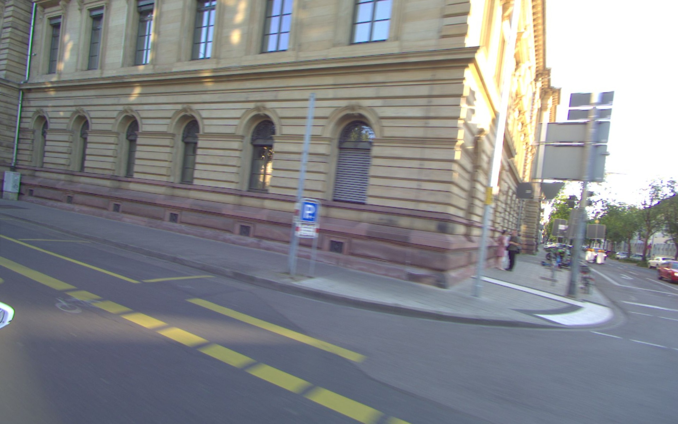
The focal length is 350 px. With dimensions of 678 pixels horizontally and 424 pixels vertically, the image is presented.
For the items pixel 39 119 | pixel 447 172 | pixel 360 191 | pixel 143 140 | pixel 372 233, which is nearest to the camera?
pixel 447 172

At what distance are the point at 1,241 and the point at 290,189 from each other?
7087mm

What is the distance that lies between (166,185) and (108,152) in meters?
3.99

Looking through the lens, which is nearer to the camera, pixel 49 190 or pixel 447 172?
pixel 447 172

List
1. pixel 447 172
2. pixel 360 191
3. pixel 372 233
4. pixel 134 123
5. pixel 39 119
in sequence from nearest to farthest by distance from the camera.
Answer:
1. pixel 447 172
2. pixel 372 233
3. pixel 360 191
4. pixel 134 123
5. pixel 39 119

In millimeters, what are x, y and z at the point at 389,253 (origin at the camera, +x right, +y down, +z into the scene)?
(1319, 825, 9349)

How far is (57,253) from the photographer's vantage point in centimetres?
764

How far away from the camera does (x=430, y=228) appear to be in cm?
906

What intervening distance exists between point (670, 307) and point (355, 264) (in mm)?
11188

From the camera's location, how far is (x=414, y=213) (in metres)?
9.22

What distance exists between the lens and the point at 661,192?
143ft

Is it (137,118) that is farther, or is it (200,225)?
(137,118)

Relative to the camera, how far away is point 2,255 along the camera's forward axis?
21.5 ft

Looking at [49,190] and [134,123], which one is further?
[49,190]

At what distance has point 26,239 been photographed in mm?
8745

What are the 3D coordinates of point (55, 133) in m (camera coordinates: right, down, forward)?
(-13.79, -4.09, 16.89)

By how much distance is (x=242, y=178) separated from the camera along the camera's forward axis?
12.3m

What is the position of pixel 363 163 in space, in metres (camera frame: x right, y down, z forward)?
(0.70, -1.69, 10.51)

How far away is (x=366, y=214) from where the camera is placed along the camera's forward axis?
986 cm

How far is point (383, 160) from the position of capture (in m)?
9.77

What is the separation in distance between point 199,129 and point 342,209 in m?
6.91

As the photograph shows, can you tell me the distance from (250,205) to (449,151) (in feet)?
22.3

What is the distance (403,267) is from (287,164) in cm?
479
